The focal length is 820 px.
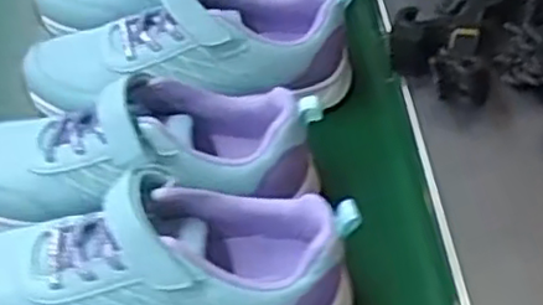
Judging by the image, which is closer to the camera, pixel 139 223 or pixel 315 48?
pixel 139 223

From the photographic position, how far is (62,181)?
504 mm

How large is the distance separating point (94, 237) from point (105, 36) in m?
0.205

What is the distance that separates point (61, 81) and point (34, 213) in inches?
4.54

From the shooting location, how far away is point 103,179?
498 mm

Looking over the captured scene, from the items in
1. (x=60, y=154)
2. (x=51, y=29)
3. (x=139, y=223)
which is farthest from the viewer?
(x=51, y=29)

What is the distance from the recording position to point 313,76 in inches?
23.71

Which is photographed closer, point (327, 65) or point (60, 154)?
point (60, 154)

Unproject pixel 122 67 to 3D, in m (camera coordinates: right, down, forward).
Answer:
(-0.106, -0.060, 0.583)

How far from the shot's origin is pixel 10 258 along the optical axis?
1.509 feet

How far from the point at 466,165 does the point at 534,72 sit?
8.2cm

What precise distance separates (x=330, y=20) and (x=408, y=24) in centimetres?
6.6

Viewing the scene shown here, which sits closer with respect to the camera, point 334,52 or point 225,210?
point 225,210

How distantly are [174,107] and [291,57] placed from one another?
9.8cm

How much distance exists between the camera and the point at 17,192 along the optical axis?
51.0 centimetres

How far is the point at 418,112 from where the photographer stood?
0.611m

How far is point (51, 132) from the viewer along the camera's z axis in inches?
20.61

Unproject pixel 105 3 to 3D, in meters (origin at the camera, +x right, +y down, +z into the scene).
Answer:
(-0.129, -0.117, 0.641)

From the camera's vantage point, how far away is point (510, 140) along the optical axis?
0.594 meters

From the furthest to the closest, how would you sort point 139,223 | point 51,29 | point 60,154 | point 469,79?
point 51,29 → point 469,79 → point 60,154 → point 139,223

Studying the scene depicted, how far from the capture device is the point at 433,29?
60.9cm

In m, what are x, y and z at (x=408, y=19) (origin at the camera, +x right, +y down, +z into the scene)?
(0.103, -0.100, 0.617)
